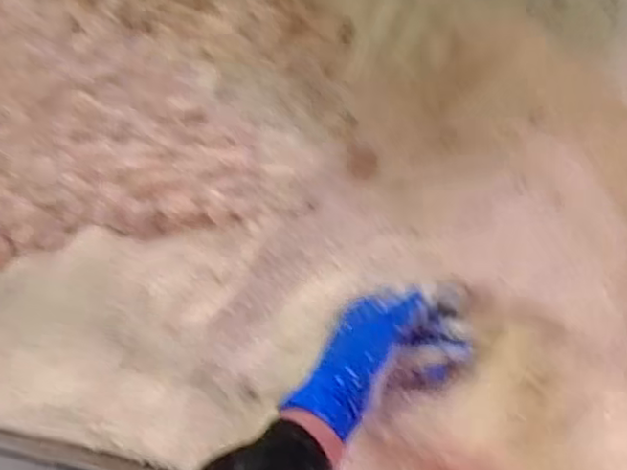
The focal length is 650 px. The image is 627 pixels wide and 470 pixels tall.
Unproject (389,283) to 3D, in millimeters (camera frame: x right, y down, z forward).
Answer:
(63, 41, 535)

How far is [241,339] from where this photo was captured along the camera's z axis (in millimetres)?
553

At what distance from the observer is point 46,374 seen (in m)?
0.57

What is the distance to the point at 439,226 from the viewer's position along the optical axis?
21.34 inches

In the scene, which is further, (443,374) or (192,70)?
(192,70)

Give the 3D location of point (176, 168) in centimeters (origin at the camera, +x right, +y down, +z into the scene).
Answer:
(-11.7, -5.6, 56.2)

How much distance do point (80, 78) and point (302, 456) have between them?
377 millimetres

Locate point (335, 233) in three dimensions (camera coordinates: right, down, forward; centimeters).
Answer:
(1.9, -0.1, 54.9)

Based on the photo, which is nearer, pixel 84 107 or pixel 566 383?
pixel 566 383

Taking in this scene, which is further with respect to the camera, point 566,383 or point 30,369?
point 30,369

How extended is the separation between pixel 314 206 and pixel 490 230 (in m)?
0.15

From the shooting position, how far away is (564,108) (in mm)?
531

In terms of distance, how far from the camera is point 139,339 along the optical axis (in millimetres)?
561

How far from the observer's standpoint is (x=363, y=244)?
0.55 m

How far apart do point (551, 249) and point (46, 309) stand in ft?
1.45

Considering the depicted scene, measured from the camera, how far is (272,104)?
0.55 meters

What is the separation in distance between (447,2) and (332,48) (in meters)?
0.10

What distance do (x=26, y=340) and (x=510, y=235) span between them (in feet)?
1.43

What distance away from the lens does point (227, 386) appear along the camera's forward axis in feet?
1.80

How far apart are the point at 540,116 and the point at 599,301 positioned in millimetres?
158

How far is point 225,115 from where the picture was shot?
1.813 feet
